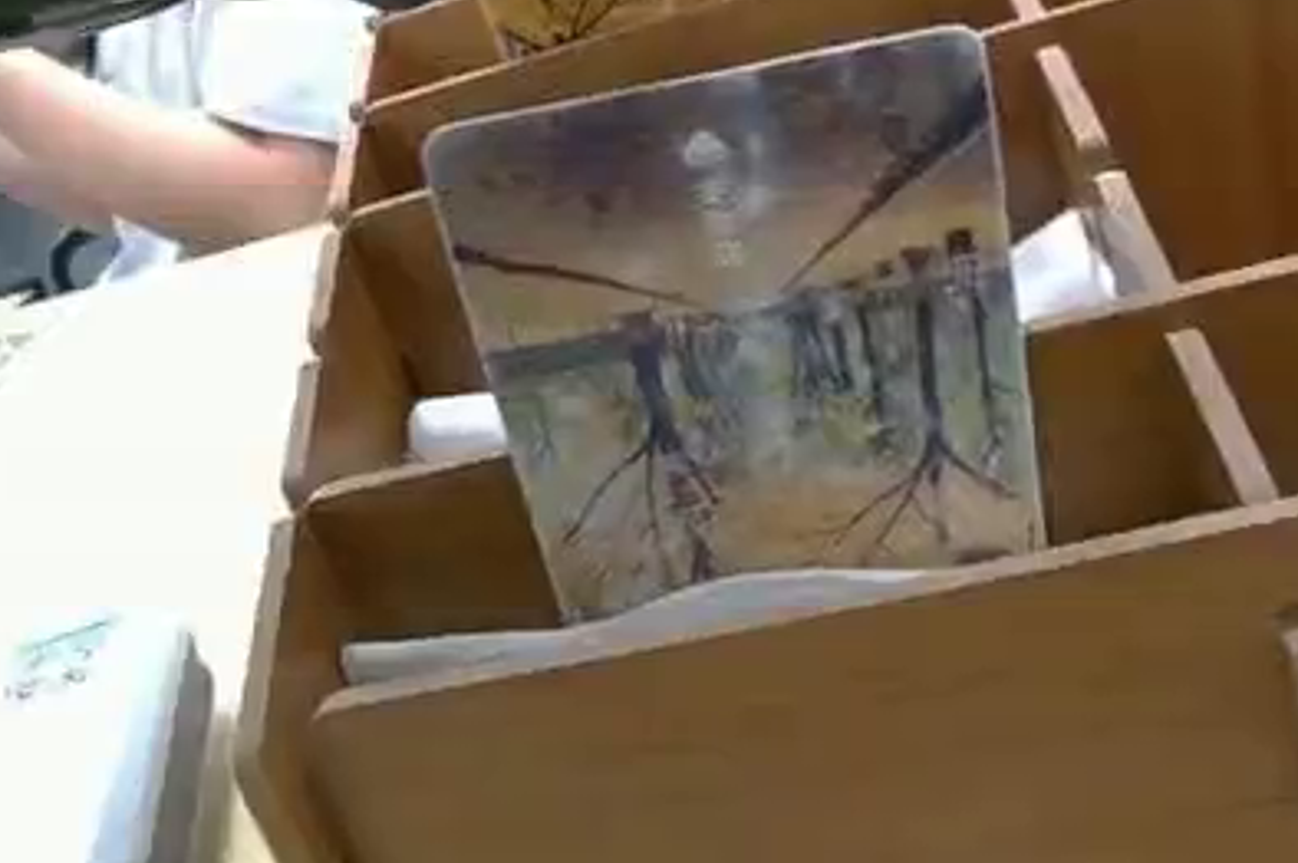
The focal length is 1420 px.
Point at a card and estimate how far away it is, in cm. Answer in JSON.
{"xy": [726, 242], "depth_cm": 12.8}
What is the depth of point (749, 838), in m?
0.131
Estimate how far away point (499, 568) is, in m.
0.151
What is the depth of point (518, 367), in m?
0.136
